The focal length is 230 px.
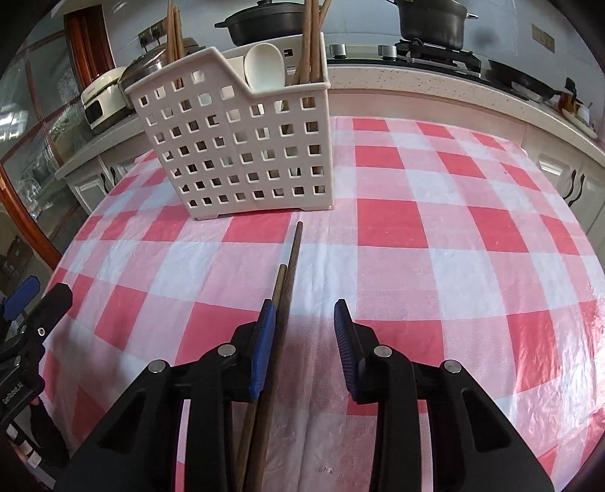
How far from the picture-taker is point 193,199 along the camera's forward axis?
19.6 cm

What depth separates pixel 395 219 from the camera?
7.26 inches

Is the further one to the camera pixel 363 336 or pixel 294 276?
pixel 294 276

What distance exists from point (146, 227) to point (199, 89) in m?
0.181

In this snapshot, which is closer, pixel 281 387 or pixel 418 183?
pixel 281 387

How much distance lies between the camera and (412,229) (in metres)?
0.176

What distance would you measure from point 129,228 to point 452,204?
14.65 inches

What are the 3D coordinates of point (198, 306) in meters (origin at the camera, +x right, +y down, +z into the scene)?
(-0.077, 0.041, 0.155)

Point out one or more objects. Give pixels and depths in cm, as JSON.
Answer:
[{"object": "white spoon", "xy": [265, 66], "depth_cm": 15.4}, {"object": "beige perforated utensil basket", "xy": [242, 151], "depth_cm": 15.8}]

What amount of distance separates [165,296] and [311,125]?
17.1cm

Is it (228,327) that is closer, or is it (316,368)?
(316,368)

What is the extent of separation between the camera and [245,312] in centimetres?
14.8

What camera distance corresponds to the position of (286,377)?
0.116 m

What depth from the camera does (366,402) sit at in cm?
6.5

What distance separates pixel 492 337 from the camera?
108mm

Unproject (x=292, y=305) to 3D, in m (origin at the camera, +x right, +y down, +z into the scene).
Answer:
(-0.008, 0.036, 0.147)

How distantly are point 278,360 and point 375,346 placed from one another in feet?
0.212

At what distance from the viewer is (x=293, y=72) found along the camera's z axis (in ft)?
0.550
